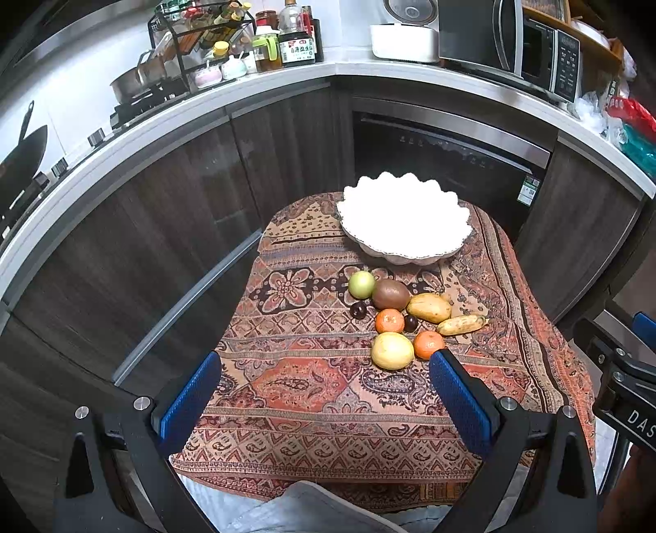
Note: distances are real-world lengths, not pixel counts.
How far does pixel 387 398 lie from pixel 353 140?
75.1cm

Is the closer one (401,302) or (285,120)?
(401,302)

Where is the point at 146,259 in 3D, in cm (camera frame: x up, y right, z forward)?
(4.0, -36.3, 41.6)

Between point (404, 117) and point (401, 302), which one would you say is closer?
point (401, 302)

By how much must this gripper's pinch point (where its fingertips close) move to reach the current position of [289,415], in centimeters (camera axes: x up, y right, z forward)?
(-15.1, -4.8, 17.2)

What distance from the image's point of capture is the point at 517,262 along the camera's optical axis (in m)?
0.454

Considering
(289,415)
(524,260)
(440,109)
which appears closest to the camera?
(289,415)

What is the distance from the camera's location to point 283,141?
1.888 ft

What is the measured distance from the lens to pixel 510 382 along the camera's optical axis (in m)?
0.291

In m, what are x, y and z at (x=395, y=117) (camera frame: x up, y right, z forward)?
(0.459, 0.199, 0.592)

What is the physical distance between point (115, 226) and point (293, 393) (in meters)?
0.422

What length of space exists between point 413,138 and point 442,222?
0.953 feet

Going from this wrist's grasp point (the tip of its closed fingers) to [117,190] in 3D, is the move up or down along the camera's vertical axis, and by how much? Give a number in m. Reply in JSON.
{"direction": "up", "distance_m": 0.188}

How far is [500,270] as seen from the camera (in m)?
0.441

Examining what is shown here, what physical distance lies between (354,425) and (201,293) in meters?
0.474

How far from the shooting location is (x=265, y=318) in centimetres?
42.5

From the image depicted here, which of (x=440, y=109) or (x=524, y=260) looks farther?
(x=524, y=260)

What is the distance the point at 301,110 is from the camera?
0.561 m

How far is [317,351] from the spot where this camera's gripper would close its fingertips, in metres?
0.263

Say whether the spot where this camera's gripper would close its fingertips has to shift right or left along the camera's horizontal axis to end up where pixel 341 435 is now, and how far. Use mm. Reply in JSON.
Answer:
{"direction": "right", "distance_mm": 22}

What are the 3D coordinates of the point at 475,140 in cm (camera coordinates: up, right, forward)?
(36.0, 39.1, 49.4)

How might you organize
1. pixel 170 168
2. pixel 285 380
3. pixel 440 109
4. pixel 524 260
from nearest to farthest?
pixel 285 380 → pixel 170 168 → pixel 440 109 → pixel 524 260

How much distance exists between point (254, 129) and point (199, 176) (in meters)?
0.172

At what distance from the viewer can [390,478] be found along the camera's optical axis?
22.9 centimetres

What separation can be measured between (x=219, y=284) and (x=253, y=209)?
21.3 centimetres

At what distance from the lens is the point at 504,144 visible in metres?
0.443

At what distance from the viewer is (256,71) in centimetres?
58.4
